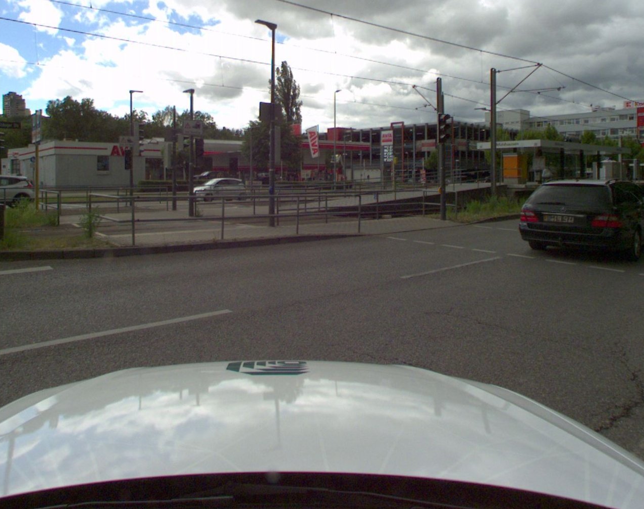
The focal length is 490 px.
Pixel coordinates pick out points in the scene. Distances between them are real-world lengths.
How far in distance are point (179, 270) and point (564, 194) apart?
7.56 meters

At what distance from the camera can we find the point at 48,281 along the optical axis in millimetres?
6437

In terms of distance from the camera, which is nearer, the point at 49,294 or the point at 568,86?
the point at 49,294

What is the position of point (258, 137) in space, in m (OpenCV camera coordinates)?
(-5.80, -10.15, 41.76)

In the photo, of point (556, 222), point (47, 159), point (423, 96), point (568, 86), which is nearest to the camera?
point (556, 222)

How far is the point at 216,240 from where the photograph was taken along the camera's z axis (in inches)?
378

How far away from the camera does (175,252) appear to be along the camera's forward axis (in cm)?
888

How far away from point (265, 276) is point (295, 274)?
1.59 feet

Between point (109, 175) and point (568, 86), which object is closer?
point (568, 86)

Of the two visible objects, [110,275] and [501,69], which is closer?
[110,275]

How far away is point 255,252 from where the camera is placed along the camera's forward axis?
9.20 metres

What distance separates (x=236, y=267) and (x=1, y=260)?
3859 millimetres

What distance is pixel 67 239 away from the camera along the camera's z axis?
9085 millimetres

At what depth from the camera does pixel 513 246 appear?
432 inches

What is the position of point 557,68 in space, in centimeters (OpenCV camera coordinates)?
(1238, -984, 2676)

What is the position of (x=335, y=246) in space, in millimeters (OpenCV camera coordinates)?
(211, -200, 10349)

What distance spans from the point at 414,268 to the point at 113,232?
6858 millimetres

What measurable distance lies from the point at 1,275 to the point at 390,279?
5.60 m

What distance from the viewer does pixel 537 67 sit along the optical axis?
2543 centimetres

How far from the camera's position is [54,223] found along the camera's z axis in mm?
12591

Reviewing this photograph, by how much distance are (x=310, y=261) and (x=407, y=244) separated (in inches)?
122

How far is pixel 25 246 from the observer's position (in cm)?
818

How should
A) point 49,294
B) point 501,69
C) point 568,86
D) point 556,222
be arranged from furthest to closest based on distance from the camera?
1. point 501,69
2. point 568,86
3. point 556,222
4. point 49,294
